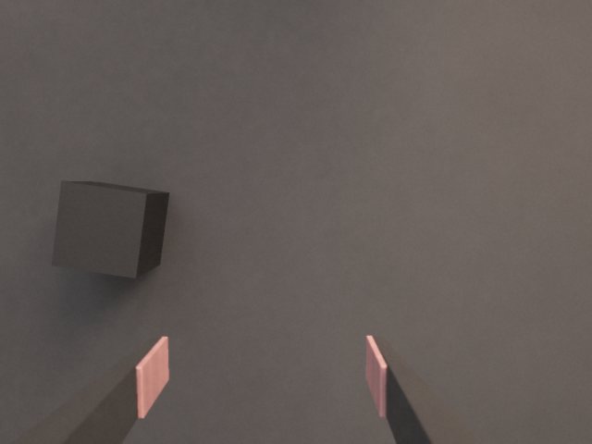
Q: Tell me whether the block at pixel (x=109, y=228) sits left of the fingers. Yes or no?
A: Yes
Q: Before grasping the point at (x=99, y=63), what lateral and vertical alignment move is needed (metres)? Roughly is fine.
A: left: 0.09, up: 0.12
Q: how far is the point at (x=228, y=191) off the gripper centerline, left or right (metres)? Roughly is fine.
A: left: 0.03
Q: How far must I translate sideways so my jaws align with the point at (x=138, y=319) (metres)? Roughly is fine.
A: left: 0.08
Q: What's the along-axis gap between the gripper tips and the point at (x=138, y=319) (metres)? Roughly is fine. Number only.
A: 0.10
